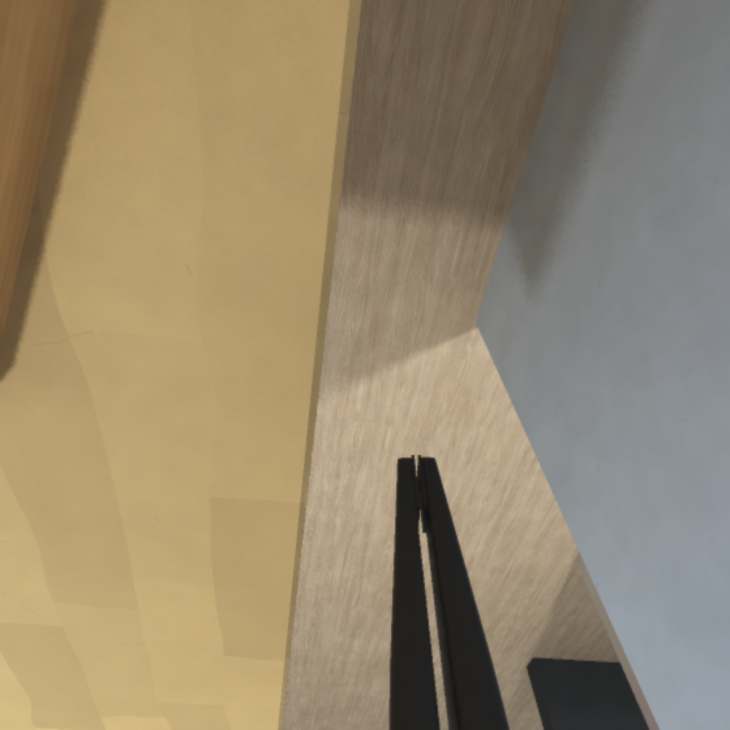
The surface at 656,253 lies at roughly 39 cm from the camera.
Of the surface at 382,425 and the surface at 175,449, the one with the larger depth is the surface at 382,425.
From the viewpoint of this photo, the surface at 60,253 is 10 cm away.
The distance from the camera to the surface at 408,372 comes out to 91 cm.
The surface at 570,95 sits 58 cm from the camera.
